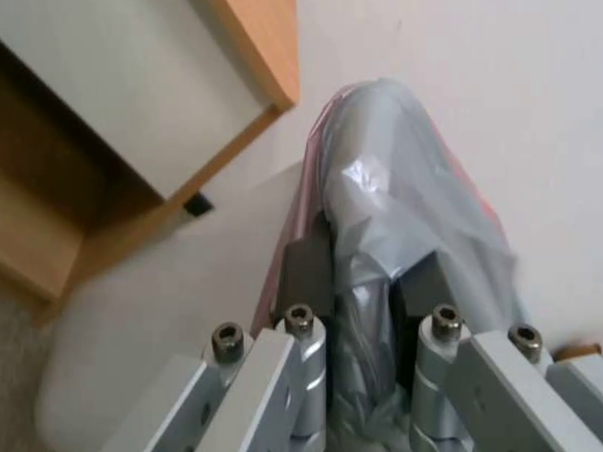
The estimated depth of pixel column 134, row 215 from the camera is 42.1 cm.
Along the optical axis, pixel column 45, row 200 is offset behind pixel column 145, row 25 by 23.4 cm.
The picture puts pixel column 485, row 102 at a depth of 68.9 cm.
Measured from the camera, the closer of pixel column 207, row 122 and pixel column 441, row 334 is pixel column 441, row 334.
The 3D distance between pixel column 207, row 122 and pixel column 441, row 334 comes to 27.0 cm.
